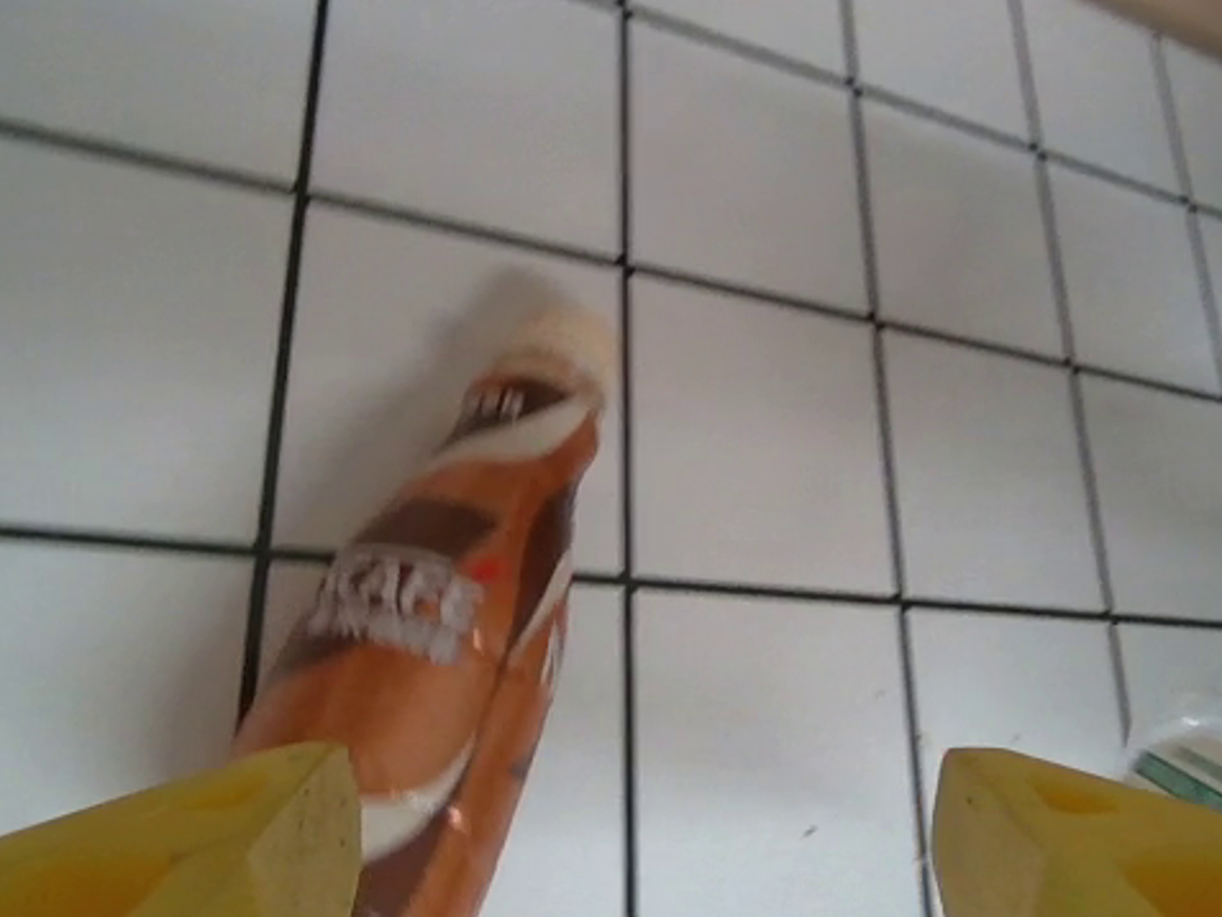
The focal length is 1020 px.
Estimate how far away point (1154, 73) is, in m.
0.50
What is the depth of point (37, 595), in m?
0.22
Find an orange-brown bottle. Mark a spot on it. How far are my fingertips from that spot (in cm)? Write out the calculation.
Where the fingertips would meet: at (645, 794), depth ~ 9.4 cm
Orange-brown bottle: at (421, 657), depth ~ 19.7 cm
Forward = object depth - fingertip depth = 19.7 - 9.4 = 10.3 cm
Right of the fingertips ~ -4.2 cm
Down from the fingertips ~ 1.1 cm
Total distance = sqrt(forward**2 + right**2 + down**2) = sqrt(10.3**2 + (-4.2)**2 + 1.1**2) = 11.2 cm
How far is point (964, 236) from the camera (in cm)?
39.8
